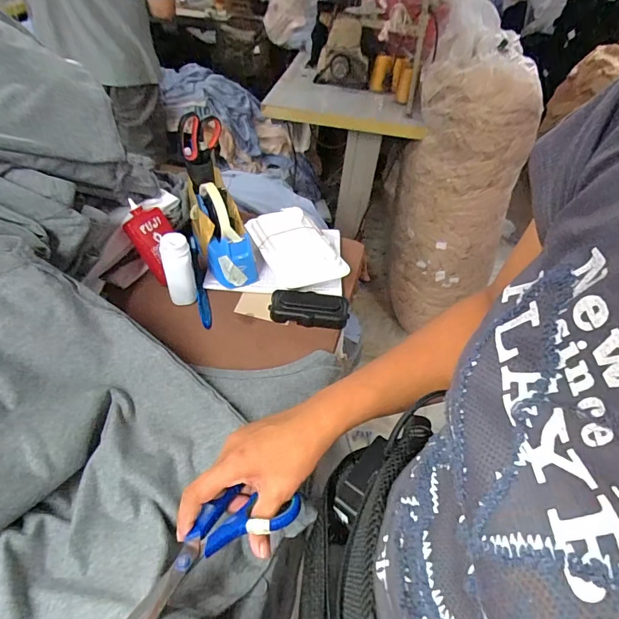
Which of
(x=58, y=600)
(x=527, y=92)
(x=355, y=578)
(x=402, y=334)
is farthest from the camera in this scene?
(x=402, y=334)

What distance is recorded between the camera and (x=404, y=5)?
1.126m

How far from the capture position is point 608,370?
0.155 m

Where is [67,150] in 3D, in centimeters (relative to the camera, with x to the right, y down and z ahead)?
(-27.6, -18.2, 47.3)

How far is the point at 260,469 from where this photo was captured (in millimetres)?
328

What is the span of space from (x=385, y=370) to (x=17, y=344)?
0.360 metres

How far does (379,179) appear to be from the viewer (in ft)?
5.693

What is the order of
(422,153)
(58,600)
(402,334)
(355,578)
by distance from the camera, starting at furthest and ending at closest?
(402,334), (422,153), (58,600), (355,578)

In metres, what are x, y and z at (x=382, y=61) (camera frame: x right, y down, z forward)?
(0.240, -0.820, 1.366)

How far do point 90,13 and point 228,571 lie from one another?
5.306ft

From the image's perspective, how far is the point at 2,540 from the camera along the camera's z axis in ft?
1.109

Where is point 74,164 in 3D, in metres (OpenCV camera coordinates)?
(-0.277, -0.171, 0.487)

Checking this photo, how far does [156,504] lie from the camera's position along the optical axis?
389mm

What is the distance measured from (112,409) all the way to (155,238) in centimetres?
24.6

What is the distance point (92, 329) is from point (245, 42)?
1.620 m

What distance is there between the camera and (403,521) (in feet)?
0.850

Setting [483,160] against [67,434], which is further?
[483,160]

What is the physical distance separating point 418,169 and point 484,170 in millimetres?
194

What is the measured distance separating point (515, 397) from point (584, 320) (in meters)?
0.043

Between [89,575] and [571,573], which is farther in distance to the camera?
[89,575]

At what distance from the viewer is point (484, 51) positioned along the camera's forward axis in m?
1.136

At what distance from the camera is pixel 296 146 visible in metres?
1.651

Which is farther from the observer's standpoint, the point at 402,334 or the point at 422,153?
the point at 402,334
